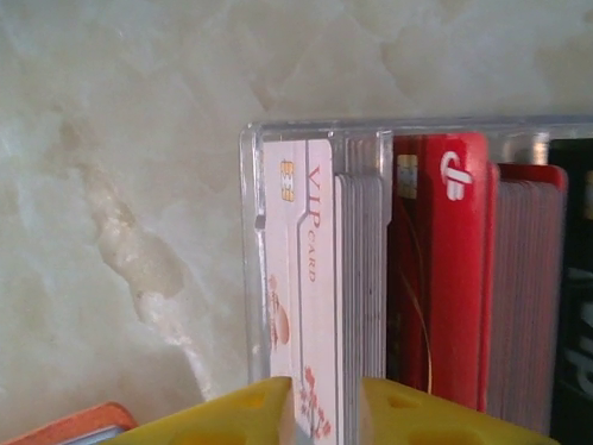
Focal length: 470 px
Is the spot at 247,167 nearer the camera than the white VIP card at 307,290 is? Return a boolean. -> False
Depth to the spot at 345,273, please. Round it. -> 11 cm.
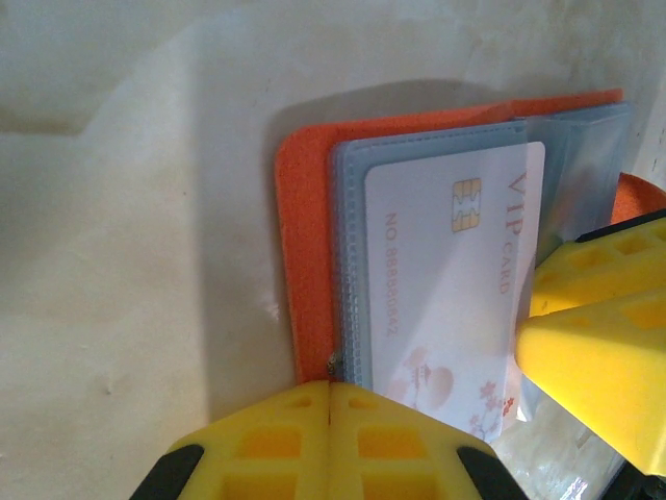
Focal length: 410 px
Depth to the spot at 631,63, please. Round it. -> 16 cm.
